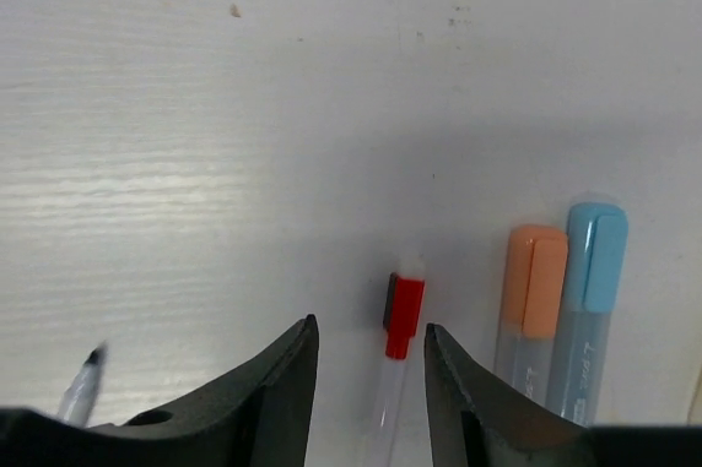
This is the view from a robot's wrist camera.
**Question:** If I put my fingers on the right side of the orange-capped pen at pixel 535,284, from the camera's view, are they between the orange-capped pen at pixel 535,284 and the thin pen at pixel 80,392?
**Answer:** no

**Question:** Which of the orange-capped pen at pixel 535,284 or the capped red pen at pixel 390,395 has the larger y coordinate if y increases upward in the image?
**Answer:** the orange-capped pen

**Question:** If this photo were printed as a transparency, would the orange-capped pen at pixel 535,284 appear on the left or right when viewed face-down?
**Answer:** left

**Question:** If you counted objects on each side of the photo's vertical midline, which side's count, left or right, would include the thin pen at pixel 80,392?
**Answer:** left

